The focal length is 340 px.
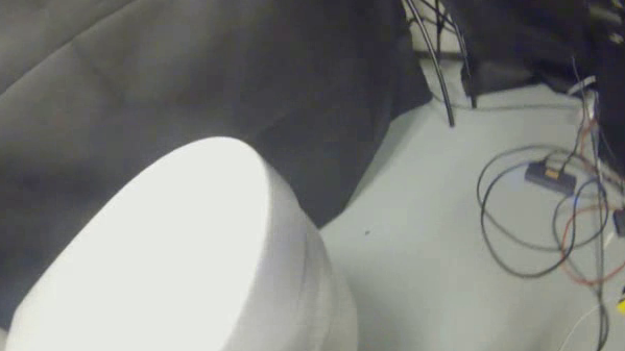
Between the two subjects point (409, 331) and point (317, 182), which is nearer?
point (409, 331)

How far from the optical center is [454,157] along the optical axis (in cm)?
82.8

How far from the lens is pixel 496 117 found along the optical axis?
903 mm

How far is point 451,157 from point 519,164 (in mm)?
184

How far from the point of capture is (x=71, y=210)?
55.2 centimetres

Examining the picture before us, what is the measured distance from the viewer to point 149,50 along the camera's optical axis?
0.529 meters

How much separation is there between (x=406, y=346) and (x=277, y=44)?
667mm

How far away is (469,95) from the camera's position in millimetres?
1042

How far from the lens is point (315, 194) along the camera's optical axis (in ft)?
2.688

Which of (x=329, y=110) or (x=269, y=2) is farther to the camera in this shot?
(x=329, y=110)

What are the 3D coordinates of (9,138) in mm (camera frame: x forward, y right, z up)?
(441, -524, 118)

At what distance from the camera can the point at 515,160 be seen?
28.58 inches

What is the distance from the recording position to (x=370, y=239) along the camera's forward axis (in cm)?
72.5

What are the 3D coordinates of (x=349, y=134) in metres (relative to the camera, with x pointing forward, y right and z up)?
(0.819, 0.090, 0.113)

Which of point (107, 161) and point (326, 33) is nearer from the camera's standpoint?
point (107, 161)

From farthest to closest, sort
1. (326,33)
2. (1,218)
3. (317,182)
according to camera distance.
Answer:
(317,182)
(326,33)
(1,218)

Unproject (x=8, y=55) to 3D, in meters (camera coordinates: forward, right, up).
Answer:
(0.393, -0.491, 0.292)

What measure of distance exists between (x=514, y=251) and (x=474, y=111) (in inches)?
22.75

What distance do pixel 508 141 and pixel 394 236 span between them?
1.466ft

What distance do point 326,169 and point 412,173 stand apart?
0.730 ft

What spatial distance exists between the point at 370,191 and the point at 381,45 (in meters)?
0.433

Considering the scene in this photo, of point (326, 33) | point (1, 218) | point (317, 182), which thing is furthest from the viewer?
point (317, 182)

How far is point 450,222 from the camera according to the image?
0.668 meters
